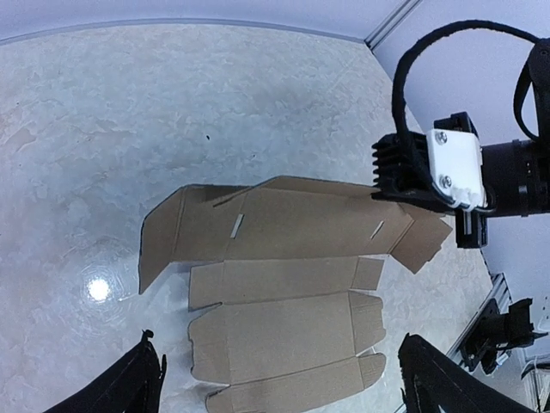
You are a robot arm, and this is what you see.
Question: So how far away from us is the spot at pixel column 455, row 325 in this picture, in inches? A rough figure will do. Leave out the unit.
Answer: 18

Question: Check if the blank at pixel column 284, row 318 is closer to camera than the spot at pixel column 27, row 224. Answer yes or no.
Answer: No.

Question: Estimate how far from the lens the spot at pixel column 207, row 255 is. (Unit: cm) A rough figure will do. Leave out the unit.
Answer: 29

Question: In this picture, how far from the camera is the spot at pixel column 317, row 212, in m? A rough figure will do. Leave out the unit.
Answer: 0.29

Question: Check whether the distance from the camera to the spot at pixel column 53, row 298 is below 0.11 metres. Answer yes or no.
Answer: No.

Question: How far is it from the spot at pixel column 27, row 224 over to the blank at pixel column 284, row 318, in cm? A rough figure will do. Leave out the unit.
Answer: 30

